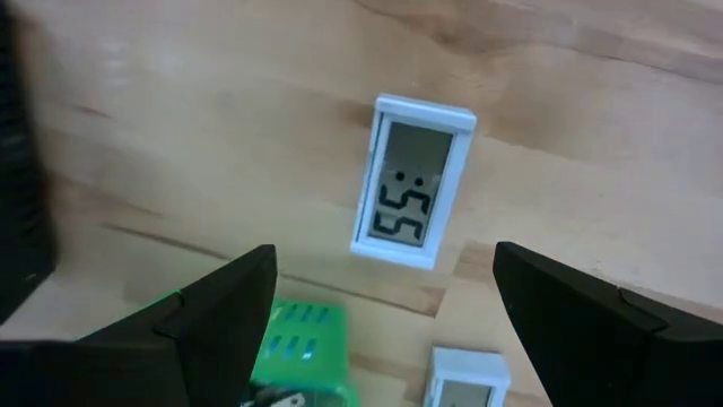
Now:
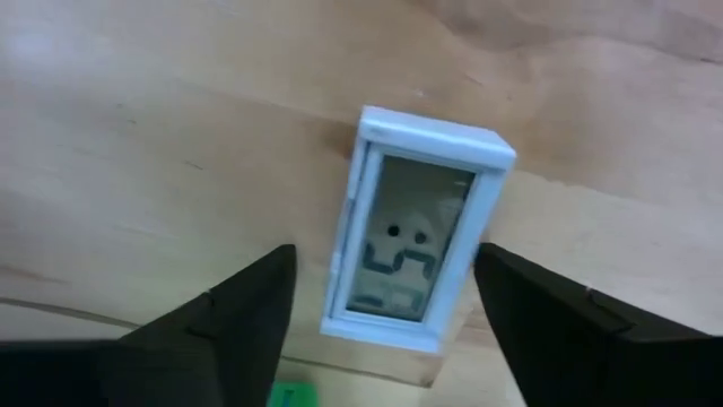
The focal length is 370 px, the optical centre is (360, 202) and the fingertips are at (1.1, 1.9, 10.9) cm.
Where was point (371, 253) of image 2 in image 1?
[385, 193]
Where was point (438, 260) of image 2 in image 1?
[432, 199]
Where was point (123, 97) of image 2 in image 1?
[229, 89]
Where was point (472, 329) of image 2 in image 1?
[465, 265]
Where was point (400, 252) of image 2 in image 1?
[405, 192]
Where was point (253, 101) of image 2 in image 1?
[308, 90]
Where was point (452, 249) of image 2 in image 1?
[440, 189]
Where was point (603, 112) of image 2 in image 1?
[547, 95]
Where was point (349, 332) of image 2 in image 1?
[370, 252]
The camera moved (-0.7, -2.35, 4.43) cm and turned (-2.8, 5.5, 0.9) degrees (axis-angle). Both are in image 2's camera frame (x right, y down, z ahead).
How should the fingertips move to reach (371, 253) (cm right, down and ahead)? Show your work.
In image 1: (385, 193)
Lens distortion: small
With the camera's turn undone = (385, 193) rotated by (2.8, -5.5, -0.9) degrees = (349, 175)
Shift in y = 175 - 253 = -78 px
Pixels from centre = 175 - 202 = -27 px
Depth = (focal length * move down - pixels from centre * move ahead) / shift = (370 * (-2.35) - (-27) * 4.43) / (-78) = (-869.5 - (-119.61)) / (-78) = -749.89 / (-78) = 9.6 cm
Right of the camera = (x - centre x) * depth / focal length = (371 - 360) * 9.6 / 370 = 0.3 cm
Down from the camera = (y - centre y) * depth / focal length = (253 - 202) * 9.6 / 370 = 1.3 cm
Offset = (right, down, depth) - fingertips = (0.3, 1.3, 9.6) - (1.1, 1.9, 10.9) = (-0.8, -0.6, -1.3) cm
Would closing now pinch that exact spot? yes
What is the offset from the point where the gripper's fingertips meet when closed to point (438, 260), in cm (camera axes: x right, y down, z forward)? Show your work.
In image 1: (432, 199)
Lens distortion: small
With the camera's turn undone = (432, 199) rotated by (2.8, -5.5, -0.9) degrees = (396, 180)
Shift in y = 180 - 260 = -80 px
Pixels from centre = 180 - 202 = -22 px
Depth = (focal length * move down - pixels from centre * move ahead) / shift = (370 * (-2.35) - (-22) * 4.43) / (-80) = (-869.5 - (-97.46)) / (-80) = -772.04 / (-80) = 9.7 cm
Right of the camera = (x - centre x) * depth / focal length = (438 - 360) * 9.7 / 370 = 2.0 cm
Down from the camera = (y - centre y) * depth / focal length = (260 - 202) * 9.7 / 370 = 1.5 cm
Offset = (right, down, depth) - fingertips = (2.0, 1.5, 9.7) - (1.1, 1.9, 10.9) = (0.9, -0.4, -1.2) cm
Would closing now pinch that exact spot? yes
